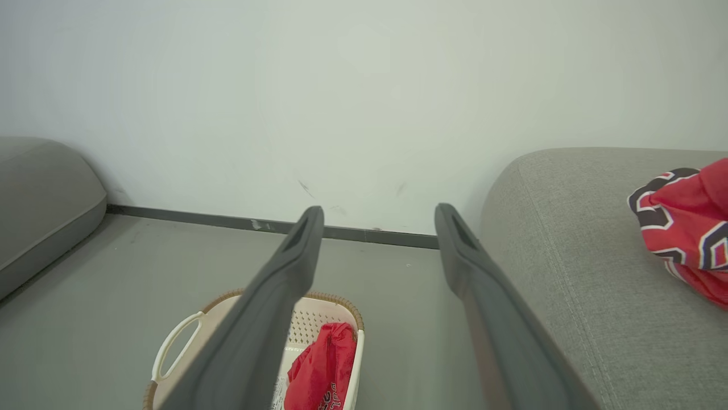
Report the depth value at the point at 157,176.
about 88.5 centimetres
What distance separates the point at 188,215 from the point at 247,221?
about 24.5 centimetres
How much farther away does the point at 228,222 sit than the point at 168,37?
about 32.7 centimetres
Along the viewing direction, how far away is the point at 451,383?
about 50.0 centimetres
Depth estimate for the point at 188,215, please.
about 96.0 centimetres
